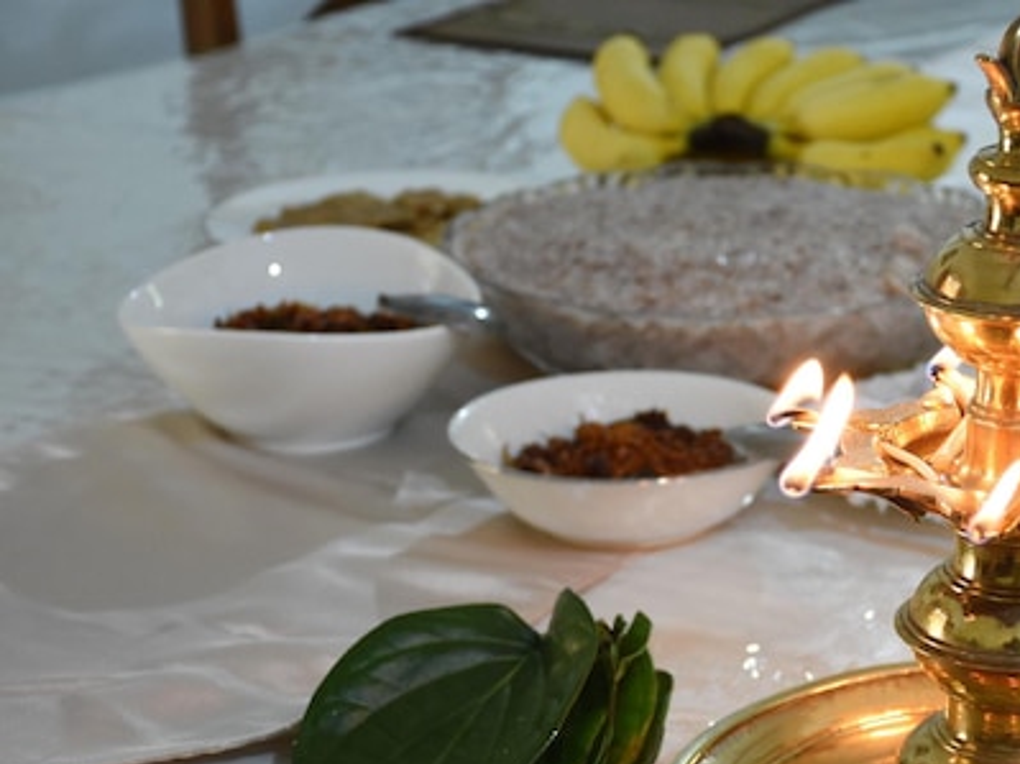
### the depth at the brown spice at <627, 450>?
1.34 meters

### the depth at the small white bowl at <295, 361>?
1.41 meters

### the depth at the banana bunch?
1.88 meters

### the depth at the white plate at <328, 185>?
1.80 meters

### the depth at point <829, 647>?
1.26 meters

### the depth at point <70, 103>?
2.17 meters

